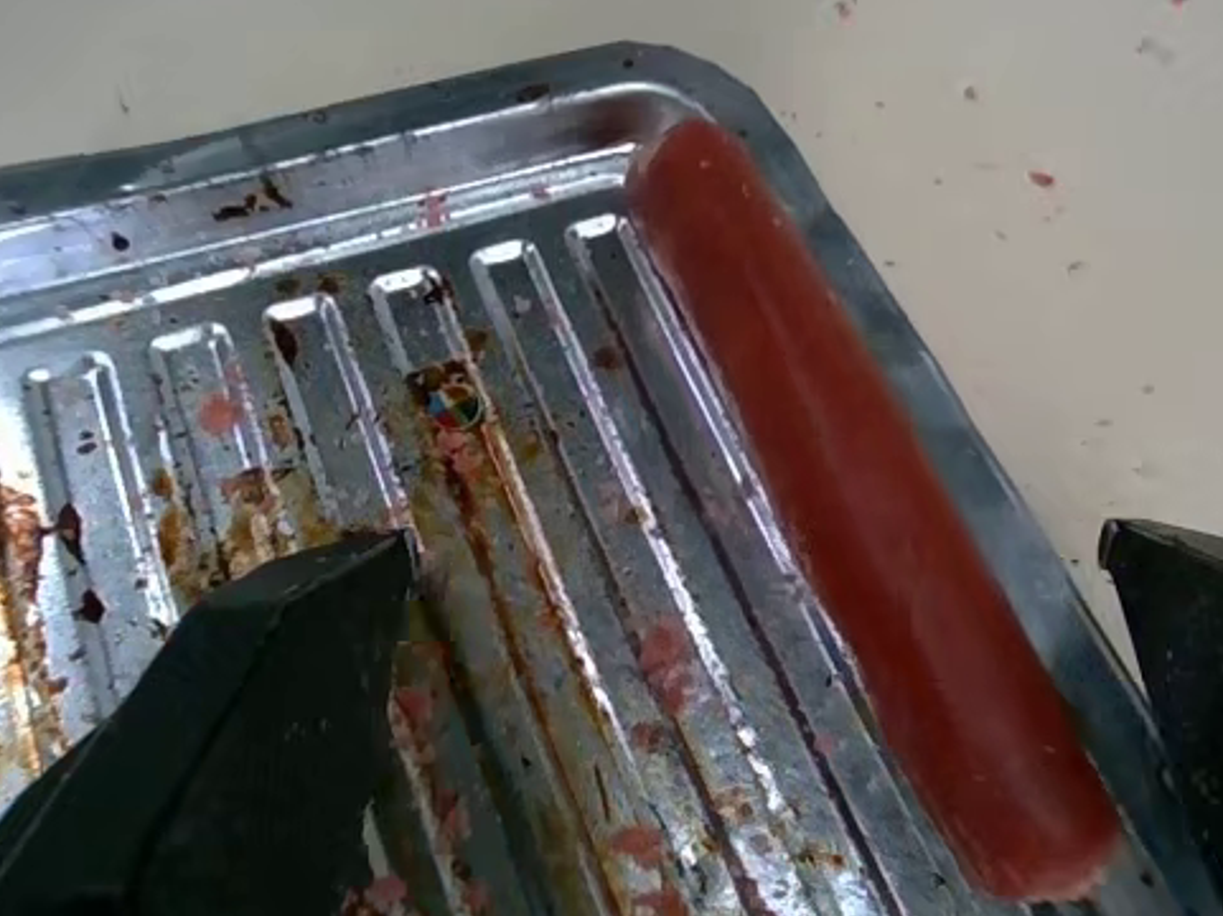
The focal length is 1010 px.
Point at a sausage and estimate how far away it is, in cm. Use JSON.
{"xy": [853, 517], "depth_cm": 10.8}
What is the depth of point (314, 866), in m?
0.075
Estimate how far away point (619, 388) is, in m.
0.122
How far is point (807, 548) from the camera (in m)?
0.113
